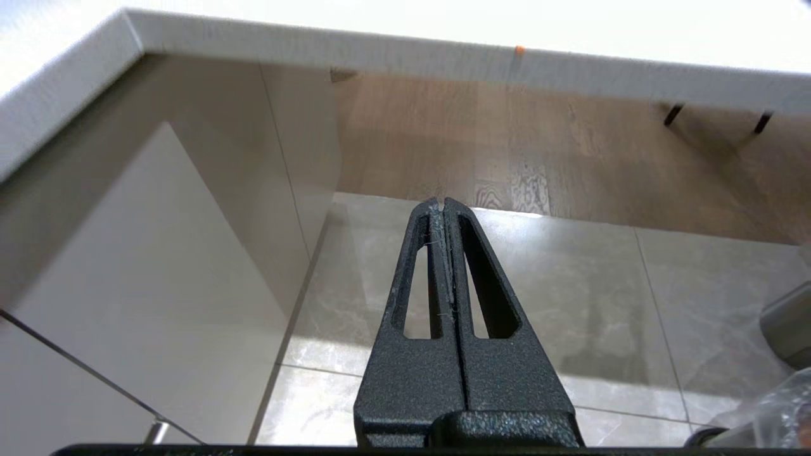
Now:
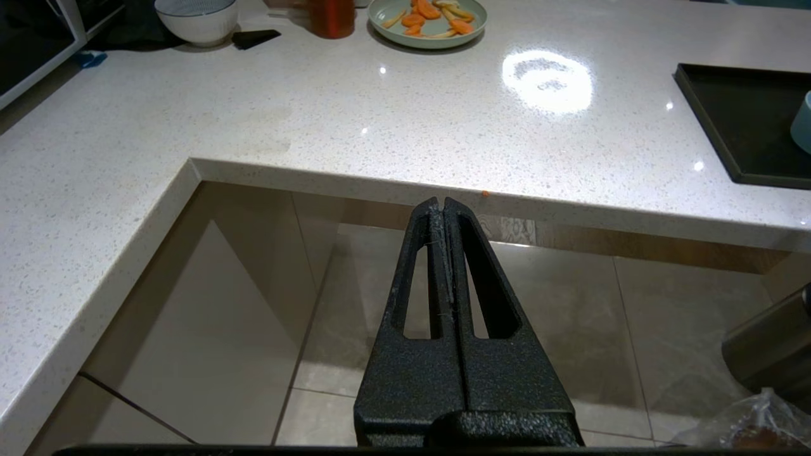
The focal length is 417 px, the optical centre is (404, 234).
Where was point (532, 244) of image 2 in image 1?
[546, 214]
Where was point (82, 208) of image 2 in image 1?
out of view
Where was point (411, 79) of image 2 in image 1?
out of view
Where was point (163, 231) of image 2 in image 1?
[78, 93]
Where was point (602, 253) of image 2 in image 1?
[623, 224]
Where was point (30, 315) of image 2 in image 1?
out of view
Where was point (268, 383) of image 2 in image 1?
[250, 352]
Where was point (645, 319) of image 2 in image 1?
[673, 292]
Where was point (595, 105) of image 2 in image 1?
out of view
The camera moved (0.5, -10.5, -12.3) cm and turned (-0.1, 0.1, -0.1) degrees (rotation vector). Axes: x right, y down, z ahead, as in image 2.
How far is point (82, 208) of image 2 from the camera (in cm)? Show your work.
Same point in image 1: out of view, so can't triangulate
Estimated depth: about 41.5 cm
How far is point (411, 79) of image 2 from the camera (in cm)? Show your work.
Same point in image 1: out of view, so can't triangulate
Estimated depth: about 60.1 cm
